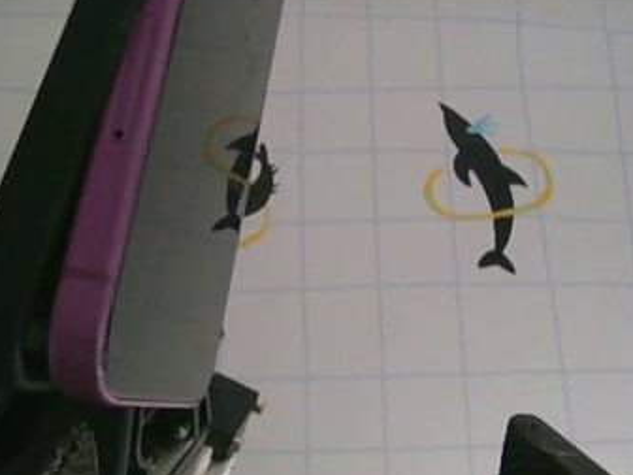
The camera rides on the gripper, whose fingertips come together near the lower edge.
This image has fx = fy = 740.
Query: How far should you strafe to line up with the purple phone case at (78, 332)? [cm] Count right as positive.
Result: -3.1
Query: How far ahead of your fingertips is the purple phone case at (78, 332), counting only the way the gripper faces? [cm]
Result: 1.3
